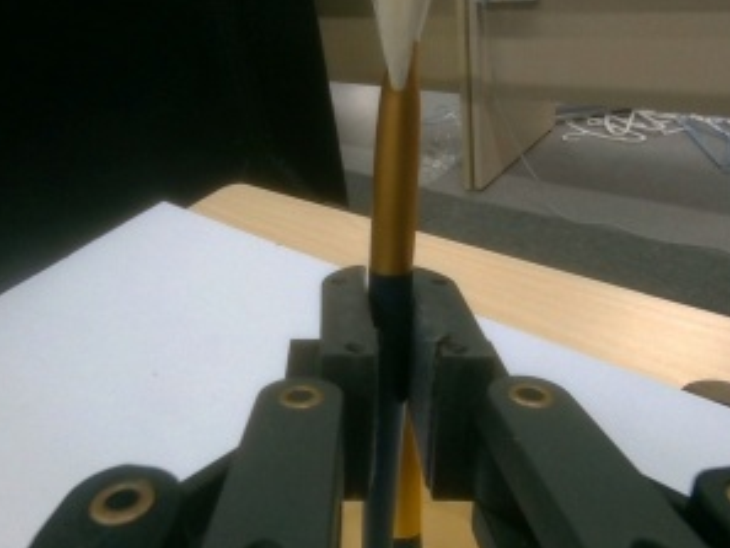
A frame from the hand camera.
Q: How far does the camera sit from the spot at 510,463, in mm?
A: 64
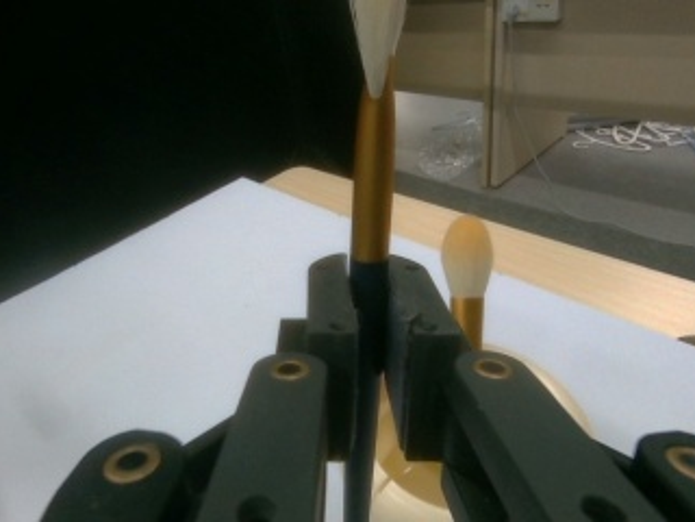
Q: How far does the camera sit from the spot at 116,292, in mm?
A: 468
